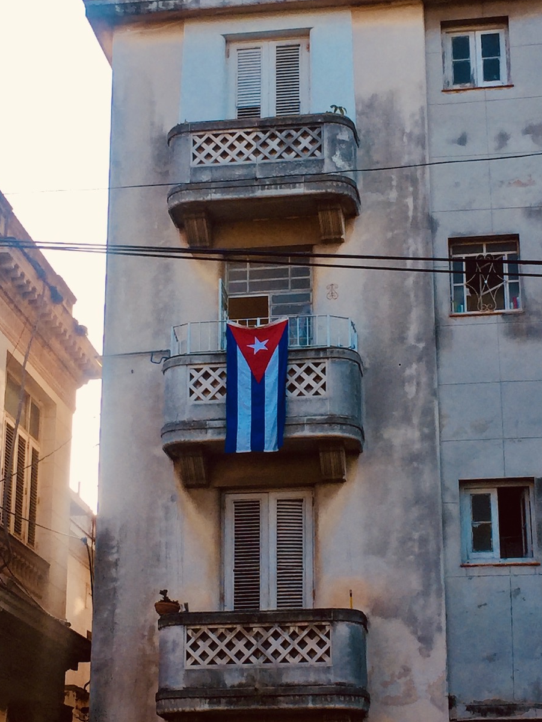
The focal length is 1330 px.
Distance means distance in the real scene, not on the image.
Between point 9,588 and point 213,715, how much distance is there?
190 inches

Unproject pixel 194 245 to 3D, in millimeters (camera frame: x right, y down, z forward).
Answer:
(-1394, -2107, 24230)

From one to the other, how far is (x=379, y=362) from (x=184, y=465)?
385 centimetres

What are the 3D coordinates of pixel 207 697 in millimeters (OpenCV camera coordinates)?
(-992, 5241, 20660)

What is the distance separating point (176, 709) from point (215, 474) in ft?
13.6

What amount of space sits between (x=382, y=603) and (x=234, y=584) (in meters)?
2.52

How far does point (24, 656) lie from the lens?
2533 cm

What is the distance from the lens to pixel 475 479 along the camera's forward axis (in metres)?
22.4

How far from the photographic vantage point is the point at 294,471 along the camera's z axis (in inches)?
894

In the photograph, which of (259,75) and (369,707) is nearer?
(369,707)

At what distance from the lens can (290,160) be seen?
77.9ft

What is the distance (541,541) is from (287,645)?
14.9 ft

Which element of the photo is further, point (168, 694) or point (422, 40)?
point (422, 40)

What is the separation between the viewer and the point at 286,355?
22.5 m

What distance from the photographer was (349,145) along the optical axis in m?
24.0

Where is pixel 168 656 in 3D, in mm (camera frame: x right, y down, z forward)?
(-1618, 4672, 21001)

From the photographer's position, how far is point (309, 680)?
20.6 meters

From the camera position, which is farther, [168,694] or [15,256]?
[15,256]

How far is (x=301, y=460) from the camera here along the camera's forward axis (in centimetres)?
2275

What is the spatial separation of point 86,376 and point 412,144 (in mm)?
11205

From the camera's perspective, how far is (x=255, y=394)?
22.1 m
